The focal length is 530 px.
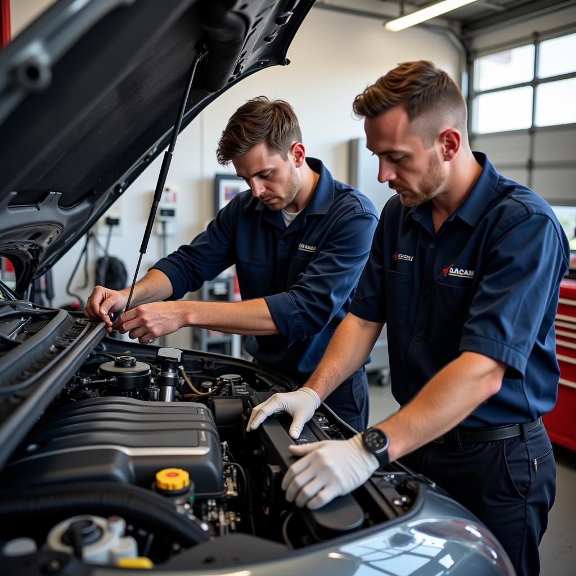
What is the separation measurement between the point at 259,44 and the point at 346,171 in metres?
4.00

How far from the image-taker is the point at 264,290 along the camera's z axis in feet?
6.49

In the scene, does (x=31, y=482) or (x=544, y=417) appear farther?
(x=544, y=417)

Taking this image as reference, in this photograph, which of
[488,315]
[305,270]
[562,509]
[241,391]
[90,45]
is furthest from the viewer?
[562,509]

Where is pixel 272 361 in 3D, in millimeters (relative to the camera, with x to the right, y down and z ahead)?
(-54, 254, 1817)

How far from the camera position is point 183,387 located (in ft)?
5.42

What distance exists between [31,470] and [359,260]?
1153mm

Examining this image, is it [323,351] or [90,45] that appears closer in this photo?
[90,45]

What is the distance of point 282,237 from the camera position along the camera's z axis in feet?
6.24

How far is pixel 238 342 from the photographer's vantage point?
4711 millimetres

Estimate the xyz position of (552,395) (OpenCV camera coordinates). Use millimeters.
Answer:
(627, 254, 1245)

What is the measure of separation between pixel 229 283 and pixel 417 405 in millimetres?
3635

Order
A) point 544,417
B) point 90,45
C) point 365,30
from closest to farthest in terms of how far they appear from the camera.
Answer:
point 90,45
point 544,417
point 365,30

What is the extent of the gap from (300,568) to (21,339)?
750 mm

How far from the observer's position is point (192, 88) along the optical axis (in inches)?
54.1

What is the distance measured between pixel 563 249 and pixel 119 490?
997 mm

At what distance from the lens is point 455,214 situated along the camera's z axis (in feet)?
4.09

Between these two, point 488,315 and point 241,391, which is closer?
point 488,315

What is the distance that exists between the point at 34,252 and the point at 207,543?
3.73 feet

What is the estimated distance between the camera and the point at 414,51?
18.1 feet

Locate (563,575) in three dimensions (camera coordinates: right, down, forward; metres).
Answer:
(1.12, 1.16, 2.13)

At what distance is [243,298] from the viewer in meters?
2.01

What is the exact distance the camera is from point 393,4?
208 inches
